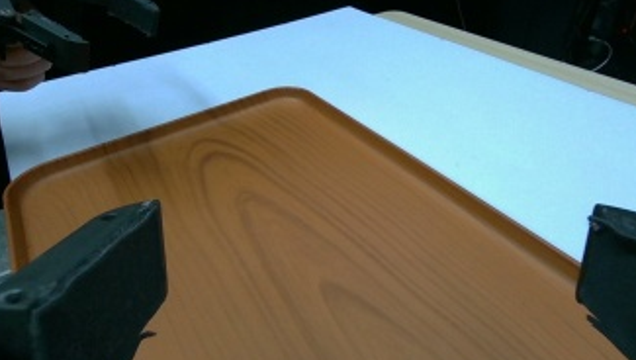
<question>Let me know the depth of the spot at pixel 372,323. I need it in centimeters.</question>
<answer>22.5</answer>
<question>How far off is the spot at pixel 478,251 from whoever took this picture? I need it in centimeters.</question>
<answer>26.0</answer>
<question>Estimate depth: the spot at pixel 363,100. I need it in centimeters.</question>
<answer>43.5</answer>
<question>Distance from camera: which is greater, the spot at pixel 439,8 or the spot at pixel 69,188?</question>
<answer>spot at pixel 439,8</answer>
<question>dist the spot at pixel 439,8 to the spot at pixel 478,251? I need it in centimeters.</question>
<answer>134.8</answer>
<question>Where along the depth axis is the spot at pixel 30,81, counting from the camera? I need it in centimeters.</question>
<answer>36.4</answer>
